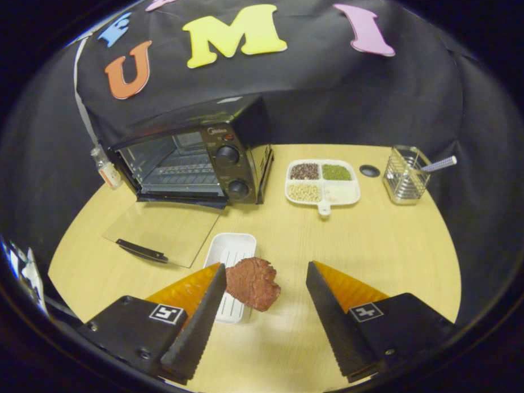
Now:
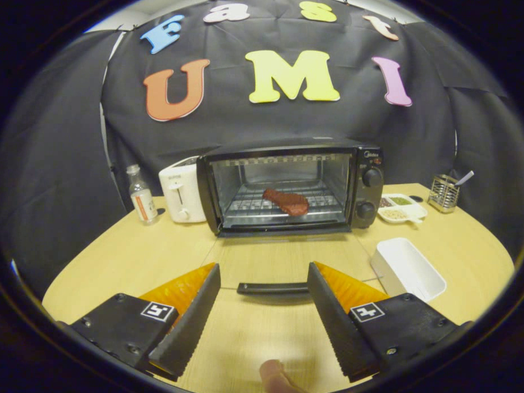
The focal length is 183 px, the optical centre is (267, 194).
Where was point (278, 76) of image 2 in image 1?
[214, 38]
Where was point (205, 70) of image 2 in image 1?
[148, 50]
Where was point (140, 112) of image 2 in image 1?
[106, 95]
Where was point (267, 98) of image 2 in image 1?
[204, 61]
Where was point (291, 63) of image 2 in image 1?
[229, 23]
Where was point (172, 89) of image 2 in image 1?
[126, 71]
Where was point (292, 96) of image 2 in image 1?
[230, 54]
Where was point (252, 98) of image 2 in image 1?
[189, 65]
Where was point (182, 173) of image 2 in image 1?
hidden
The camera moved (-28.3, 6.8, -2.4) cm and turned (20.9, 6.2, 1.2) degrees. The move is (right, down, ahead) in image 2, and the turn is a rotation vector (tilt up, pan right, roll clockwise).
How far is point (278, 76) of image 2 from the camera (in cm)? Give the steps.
Match in image 1: (214, 38)
Lens distortion: too large to triangulate
Estimated depth: about 55.9 cm
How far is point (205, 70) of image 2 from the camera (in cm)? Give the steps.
Match in image 1: (148, 50)
Lens distortion: too large to triangulate
Estimated depth: about 53.6 cm
